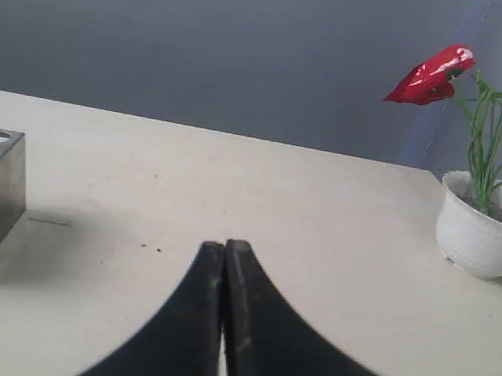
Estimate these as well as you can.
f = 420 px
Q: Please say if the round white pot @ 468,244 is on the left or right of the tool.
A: right
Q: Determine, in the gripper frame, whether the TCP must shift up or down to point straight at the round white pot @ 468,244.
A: down
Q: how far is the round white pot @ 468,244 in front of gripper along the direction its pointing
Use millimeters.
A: 299
